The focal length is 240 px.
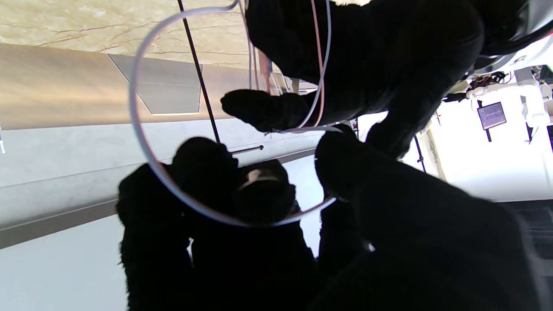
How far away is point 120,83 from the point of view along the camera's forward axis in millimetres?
483

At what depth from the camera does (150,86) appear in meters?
0.529

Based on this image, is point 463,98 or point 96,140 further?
point 463,98

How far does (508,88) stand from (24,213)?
2.975 meters

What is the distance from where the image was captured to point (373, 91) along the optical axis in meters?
0.156

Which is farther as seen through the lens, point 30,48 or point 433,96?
point 30,48

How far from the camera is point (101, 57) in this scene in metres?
0.447

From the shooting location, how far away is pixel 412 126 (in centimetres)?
13.2

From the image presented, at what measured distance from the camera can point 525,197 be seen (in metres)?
3.114

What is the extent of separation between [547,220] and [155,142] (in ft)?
14.496

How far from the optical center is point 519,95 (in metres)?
2.070

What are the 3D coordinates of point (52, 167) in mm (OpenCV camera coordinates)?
(-372, 20, 386)

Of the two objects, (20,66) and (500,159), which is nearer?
(20,66)

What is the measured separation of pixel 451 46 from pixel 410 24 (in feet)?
0.094

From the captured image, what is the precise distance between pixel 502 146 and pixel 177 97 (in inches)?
149.59

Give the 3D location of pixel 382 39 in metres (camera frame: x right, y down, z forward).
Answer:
(0.071, -0.077, 0.156)

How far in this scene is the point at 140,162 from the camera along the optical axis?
19.36 inches
